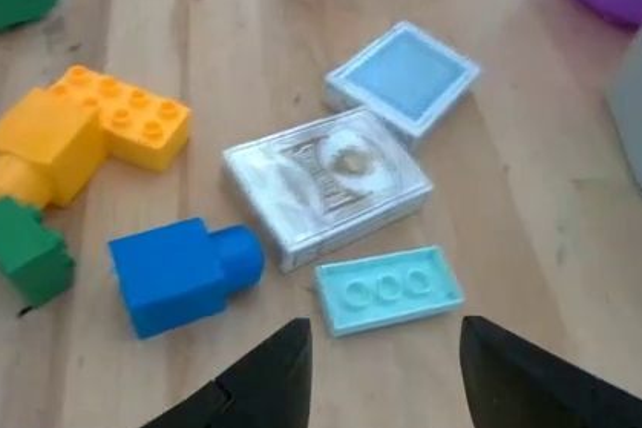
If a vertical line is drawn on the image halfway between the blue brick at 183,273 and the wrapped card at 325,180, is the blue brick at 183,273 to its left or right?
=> left
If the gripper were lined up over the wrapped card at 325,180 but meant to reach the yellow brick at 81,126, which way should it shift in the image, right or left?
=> left
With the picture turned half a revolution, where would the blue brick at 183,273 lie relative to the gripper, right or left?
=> right
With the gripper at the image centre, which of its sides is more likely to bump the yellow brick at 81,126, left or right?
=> left
